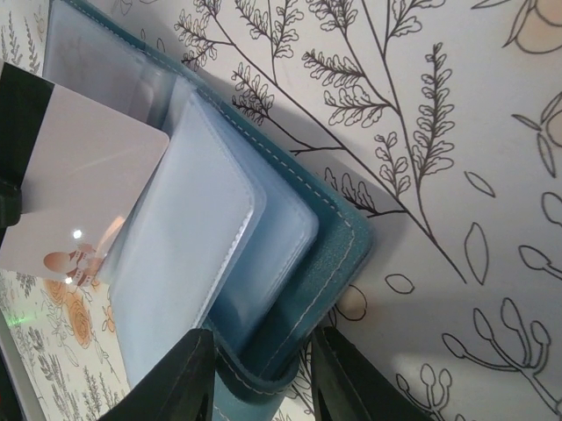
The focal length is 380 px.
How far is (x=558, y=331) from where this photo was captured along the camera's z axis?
2.62 inches

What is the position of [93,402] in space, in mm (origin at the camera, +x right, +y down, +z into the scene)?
(-104, 106, 200)

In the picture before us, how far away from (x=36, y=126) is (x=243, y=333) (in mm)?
87

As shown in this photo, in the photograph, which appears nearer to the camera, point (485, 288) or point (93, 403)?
point (485, 288)

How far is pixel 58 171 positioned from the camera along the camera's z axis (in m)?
0.12

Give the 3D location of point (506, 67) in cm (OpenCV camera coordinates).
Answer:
(3.9, -2.5, 6.8)

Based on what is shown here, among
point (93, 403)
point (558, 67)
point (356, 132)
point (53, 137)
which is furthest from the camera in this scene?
point (93, 403)

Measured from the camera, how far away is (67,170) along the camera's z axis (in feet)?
0.39

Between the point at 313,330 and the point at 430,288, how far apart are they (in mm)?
29

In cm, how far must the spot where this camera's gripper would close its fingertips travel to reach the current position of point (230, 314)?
1.3

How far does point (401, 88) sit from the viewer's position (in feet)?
0.26

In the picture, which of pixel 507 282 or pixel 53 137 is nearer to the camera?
pixel 507 282

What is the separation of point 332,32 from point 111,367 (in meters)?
0.18

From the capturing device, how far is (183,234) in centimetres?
10.7

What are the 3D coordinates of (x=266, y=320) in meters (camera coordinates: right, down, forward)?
(-0.004, 0.028, 0.095)

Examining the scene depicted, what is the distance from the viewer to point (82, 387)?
20.8cm

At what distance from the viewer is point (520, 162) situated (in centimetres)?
6.8

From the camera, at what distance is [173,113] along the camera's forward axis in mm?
116

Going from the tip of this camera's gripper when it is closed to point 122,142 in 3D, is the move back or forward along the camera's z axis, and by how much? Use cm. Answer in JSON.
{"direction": "forward", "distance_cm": 2.2}

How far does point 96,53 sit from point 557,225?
0.454 feet

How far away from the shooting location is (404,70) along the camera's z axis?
7.9 centimetres

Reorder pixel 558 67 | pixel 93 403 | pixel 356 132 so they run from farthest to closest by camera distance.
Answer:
pixel 93 403 → pixel 356 132 → pixel 558 67

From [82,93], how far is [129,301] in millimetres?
77

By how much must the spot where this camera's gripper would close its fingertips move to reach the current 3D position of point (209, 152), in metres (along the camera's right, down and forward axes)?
(-0.016, -0.050, 0.004)

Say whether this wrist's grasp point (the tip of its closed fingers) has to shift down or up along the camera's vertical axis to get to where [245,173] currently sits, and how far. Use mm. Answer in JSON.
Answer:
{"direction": "up", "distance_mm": 43}

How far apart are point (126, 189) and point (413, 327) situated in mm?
99

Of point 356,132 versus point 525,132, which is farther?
point 356,132
